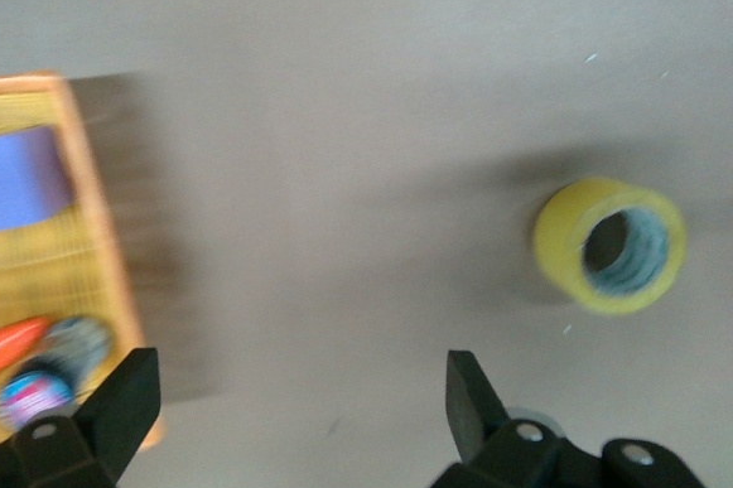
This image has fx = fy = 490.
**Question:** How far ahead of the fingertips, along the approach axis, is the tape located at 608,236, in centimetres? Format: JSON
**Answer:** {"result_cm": 28.6}

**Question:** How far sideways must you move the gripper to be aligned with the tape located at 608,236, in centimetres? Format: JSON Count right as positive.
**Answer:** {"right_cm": 26.4}

